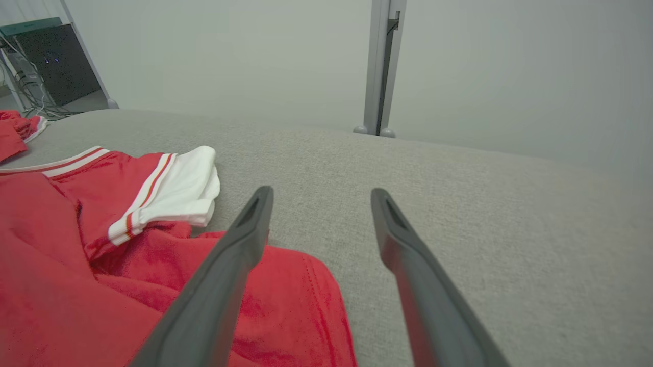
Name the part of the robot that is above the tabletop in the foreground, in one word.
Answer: Gripper
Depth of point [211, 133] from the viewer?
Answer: approximately 37.3 cm
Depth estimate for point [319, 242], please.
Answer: approximately 19.7 cm
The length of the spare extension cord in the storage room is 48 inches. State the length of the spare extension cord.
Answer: The spare extension cord is 48 inches long.
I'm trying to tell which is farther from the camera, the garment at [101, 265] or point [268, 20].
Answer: point [268, 20]
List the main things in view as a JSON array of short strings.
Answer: ["red and white garment", "gripper fingers", "grey surface", "white wall panels", "metal post", "dark box-like object", "cables"]
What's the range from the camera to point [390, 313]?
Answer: approximately 15.4 cm
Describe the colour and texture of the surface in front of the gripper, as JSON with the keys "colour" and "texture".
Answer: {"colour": "grey", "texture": "speckled"}
